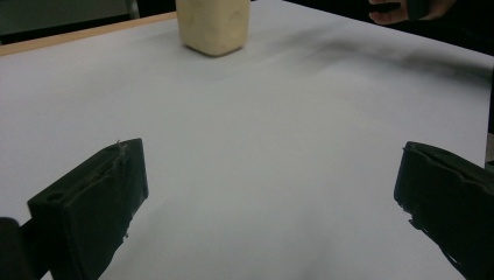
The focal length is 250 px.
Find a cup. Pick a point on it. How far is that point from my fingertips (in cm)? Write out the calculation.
Where the fingertips would meet: at (268, 156), depth ~ 11.4 cm
Cup: at (213, 23), depth ~ 32.6 cm
Forward = object depth - fingertip depth = 32.6 - 11.4 = 21.2 cm
Right of the fingertips ~ -5.3 cm
Down from the fingertips ~ -15.8 cm
Distance = sqrt(forward**2 + right**2 + down**2) = sqrt(21.2**2 + (-5.3)**2 + (-15.8)**2) = 27.0 cm
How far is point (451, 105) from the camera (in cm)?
30.9
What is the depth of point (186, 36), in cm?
36.1
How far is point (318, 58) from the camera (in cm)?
38.3
